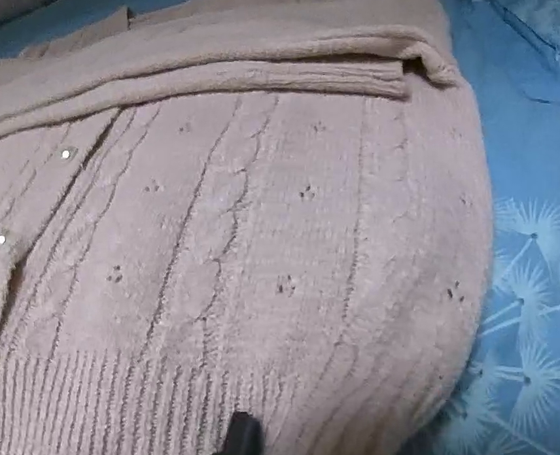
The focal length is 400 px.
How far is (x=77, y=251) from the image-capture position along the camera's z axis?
168mm

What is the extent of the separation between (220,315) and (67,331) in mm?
65

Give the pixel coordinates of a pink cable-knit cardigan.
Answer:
(214,218)

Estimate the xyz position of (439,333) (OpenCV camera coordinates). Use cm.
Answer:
(5.2, 3.3, 12.2)

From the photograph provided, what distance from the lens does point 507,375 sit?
0.119m

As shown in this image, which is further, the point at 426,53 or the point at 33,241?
the point at 426,53

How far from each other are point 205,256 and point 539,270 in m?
0.138

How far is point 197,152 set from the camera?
0.661 ft

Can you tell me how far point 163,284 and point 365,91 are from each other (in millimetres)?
156

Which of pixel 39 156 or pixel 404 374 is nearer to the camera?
pixel 404 374

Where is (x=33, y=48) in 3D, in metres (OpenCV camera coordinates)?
(-0.310, -0.251, 0.412)

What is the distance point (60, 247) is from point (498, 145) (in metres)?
0.232

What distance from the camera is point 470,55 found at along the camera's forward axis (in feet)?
0.913

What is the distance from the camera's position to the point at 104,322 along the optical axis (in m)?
0.140

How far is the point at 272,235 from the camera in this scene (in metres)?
0.160

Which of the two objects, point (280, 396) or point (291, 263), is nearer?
point (280, 396)

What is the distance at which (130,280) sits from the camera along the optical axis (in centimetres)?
15.2

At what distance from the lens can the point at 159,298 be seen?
5.73 inches
